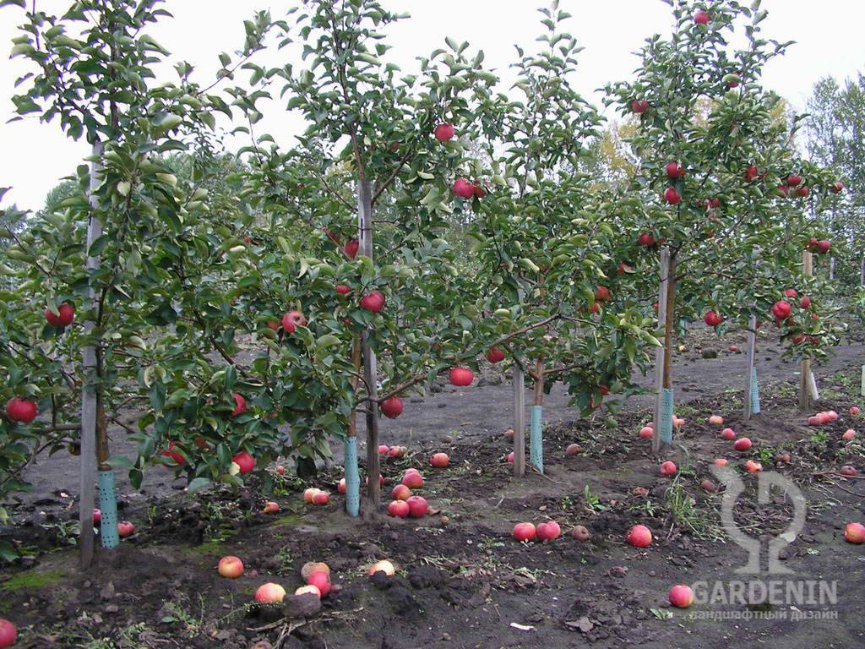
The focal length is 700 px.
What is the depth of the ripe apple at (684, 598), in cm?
297.5
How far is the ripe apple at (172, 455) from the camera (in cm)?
274.4
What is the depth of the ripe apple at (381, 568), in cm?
310.3
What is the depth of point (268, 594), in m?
2.793
